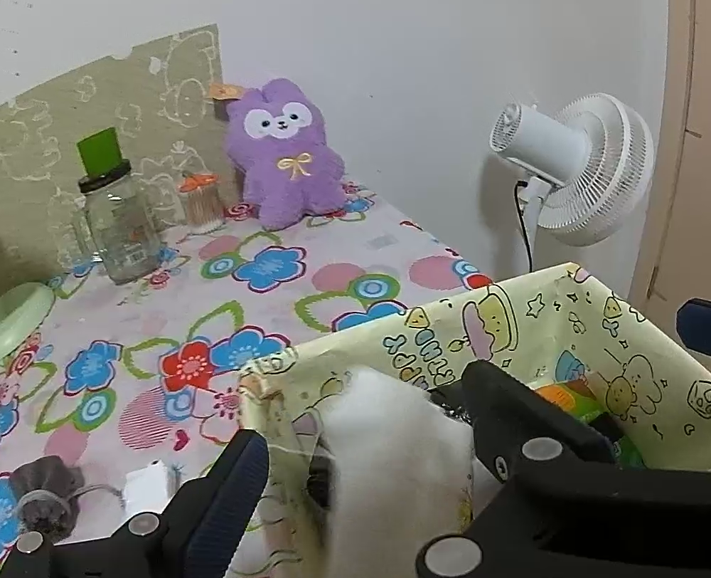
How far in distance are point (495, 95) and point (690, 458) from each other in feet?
2.47

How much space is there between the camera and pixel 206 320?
0.41 meters

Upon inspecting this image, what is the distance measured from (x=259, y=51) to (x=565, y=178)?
529 millimetres

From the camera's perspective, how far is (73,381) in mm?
360

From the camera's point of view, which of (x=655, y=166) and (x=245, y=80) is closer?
(x=245, y=80)

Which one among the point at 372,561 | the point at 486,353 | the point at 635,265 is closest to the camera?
the point at 372,561

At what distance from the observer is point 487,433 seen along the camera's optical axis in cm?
8.8

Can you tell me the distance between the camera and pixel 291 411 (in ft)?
0.68

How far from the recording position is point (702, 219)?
86.5 cm

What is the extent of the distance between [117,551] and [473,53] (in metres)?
0.82

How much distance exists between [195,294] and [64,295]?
24.1 centimetres

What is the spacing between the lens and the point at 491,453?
0.275 feet

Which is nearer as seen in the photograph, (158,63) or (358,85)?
(158,63)

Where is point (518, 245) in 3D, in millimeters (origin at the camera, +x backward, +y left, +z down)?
(-960, -374, -105)

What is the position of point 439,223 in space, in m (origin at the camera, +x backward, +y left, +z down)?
(-0.840, -0.161, -0.130)

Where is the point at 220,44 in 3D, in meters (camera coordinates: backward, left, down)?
(-0.539, 0.201, -0.350)

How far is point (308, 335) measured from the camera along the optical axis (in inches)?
14.41

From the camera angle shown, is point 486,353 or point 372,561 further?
point 486,353

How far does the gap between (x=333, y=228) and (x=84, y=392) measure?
1.109 ft

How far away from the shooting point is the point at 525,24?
2.250 ft

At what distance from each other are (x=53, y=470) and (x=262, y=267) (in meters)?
0.30

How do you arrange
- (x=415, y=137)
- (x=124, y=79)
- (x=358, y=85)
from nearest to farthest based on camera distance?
(x=124, y=79), (x=358, y=85), (x=415, y=137)

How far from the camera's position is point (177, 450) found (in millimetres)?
280
